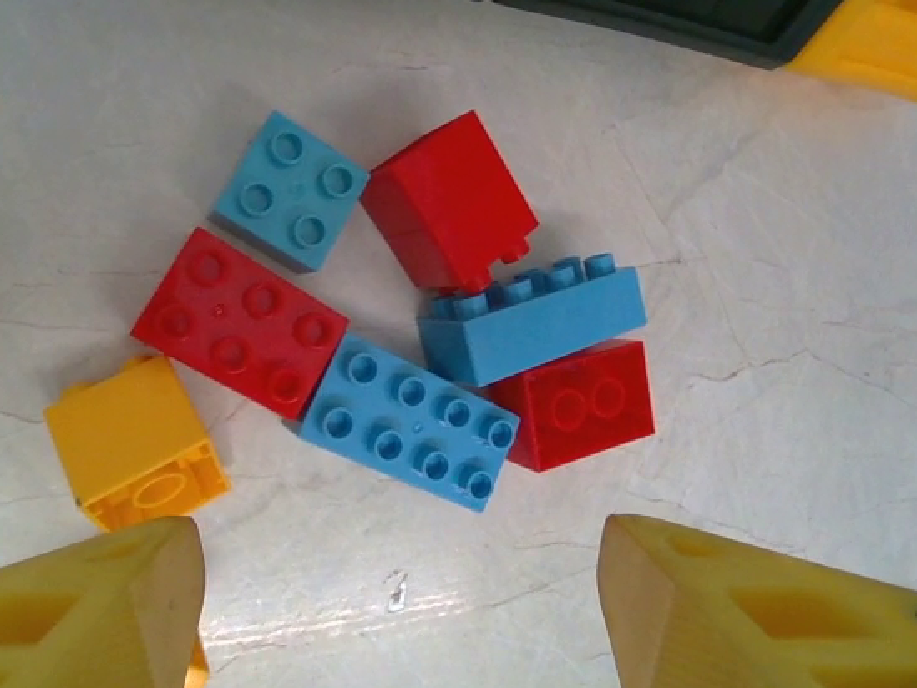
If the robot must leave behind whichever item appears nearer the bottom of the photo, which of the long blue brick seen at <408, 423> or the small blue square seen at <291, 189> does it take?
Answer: the small blue square
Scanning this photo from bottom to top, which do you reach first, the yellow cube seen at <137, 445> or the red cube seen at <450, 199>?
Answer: the yellow cube
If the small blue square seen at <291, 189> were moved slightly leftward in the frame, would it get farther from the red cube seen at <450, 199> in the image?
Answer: yes
